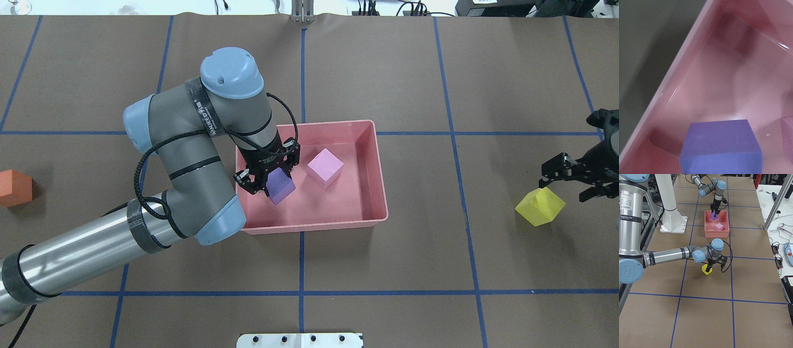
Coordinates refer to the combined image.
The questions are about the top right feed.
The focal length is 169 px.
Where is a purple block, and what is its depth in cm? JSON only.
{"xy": [721, 147], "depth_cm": 12.3}
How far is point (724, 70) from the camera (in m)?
0.235
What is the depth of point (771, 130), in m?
0.255
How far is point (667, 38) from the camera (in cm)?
22.6
